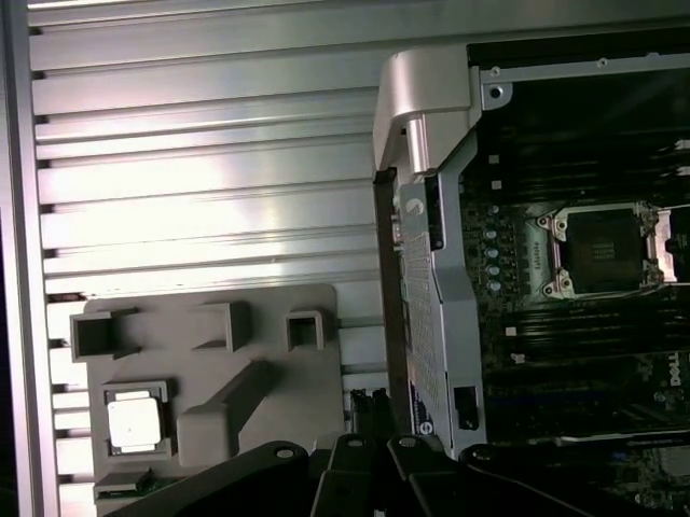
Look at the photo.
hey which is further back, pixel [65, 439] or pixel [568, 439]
Pixel [65, 439] is further.
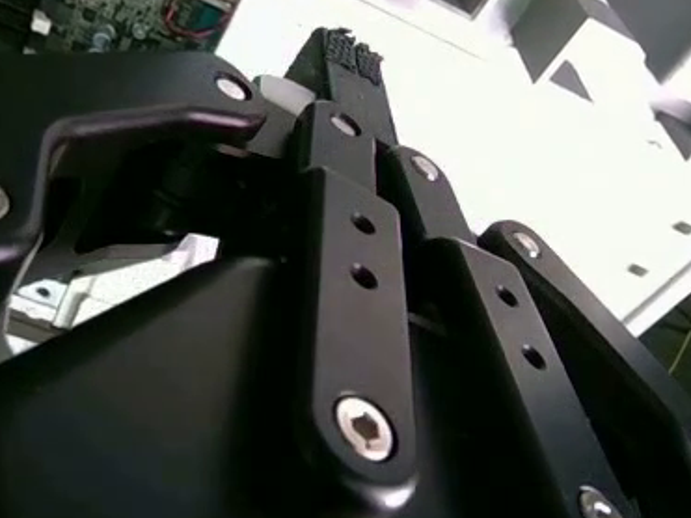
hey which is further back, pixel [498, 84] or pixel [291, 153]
Pixel [498, 84] is further.
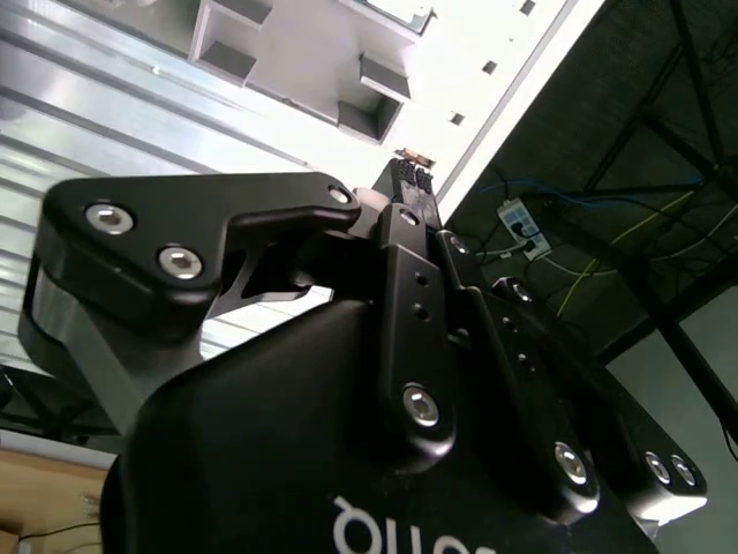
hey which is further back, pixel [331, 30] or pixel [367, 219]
Pixel [331, 30] is further.
